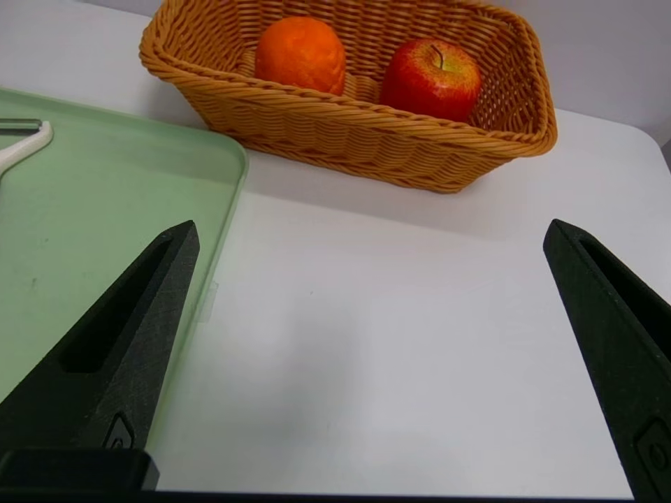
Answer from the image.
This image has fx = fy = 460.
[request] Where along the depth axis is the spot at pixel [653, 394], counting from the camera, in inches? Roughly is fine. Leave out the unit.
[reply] 3
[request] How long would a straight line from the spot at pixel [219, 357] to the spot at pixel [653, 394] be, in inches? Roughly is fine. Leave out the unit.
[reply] 9
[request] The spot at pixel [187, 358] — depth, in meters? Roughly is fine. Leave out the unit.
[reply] 0.27
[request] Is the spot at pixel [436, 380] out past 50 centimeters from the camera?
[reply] no
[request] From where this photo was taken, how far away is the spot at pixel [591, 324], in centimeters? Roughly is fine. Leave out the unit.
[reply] 9
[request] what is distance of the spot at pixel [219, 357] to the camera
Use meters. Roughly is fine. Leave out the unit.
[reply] 0.27
